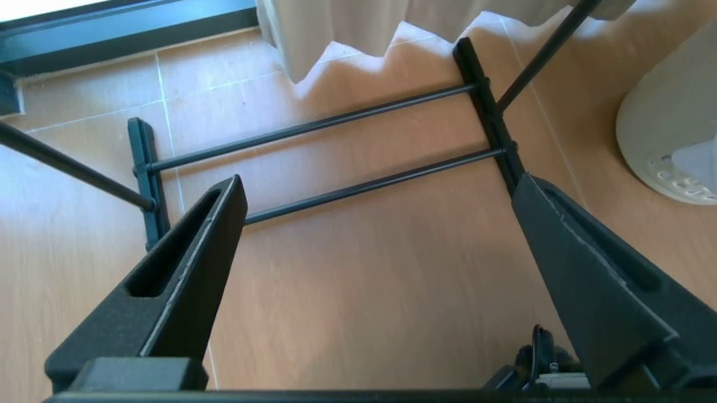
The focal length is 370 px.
(1) how far between the spot at pixel column 569, row 171 and the spot at pixel column 147, row 174
(Unit: centimeters) Number only.
Solution: 92.1
(2) what depth is the spot at pixel column 269, row 236 at
(Unit: centimeters) Number only.
Solution: 77.7
(3) Depth of the spot at pixel column 676, row 172 from the viewer? (Unit: centimeters) Number only.
Solution: 73.0
